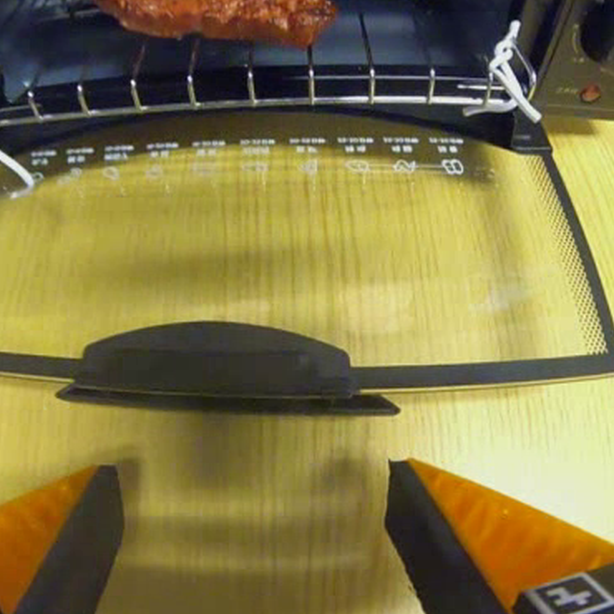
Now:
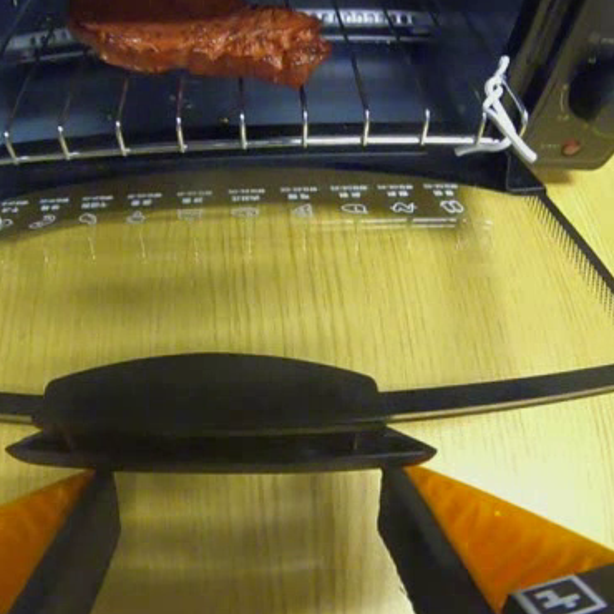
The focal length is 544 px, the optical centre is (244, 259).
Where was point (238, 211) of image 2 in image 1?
[250, 162]
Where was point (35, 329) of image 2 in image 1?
[65, 280]
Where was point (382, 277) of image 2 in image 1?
[395, 229]
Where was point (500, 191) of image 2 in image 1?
[505, 148]
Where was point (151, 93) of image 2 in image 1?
[177, 49]
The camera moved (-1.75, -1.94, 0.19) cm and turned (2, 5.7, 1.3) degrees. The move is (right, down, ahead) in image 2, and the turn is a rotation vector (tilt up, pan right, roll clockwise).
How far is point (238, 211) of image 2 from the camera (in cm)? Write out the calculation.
Match in image 1: (250, 162)
Lens distortion: too large to triangulate
Depth by eye ~ 23.9 cm
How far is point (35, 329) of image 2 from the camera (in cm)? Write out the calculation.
Match in image 1: (65, 280)
Lens distortion: too large to triangulate
Depth by eye ~ 22.0 cm
